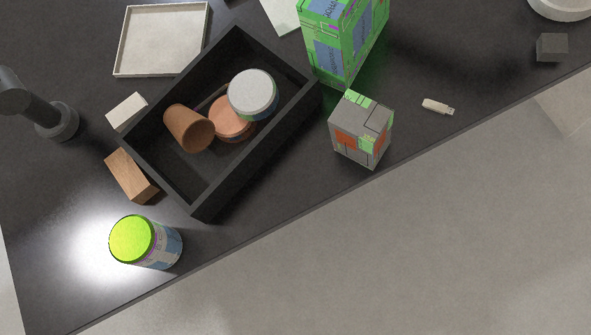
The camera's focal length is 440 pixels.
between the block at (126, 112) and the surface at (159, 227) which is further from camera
The block at (126, 112).
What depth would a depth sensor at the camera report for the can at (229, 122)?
30.1 in.
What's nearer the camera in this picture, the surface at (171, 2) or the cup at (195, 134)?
The cup at (195, 134).
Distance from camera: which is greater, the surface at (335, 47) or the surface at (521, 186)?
The surface at (521, 186).
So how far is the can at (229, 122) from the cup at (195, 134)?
2.7 in.
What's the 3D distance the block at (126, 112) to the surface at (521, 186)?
43.1 in.
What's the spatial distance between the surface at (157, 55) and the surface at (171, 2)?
5.0 in.
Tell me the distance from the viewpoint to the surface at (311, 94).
29.1 in.
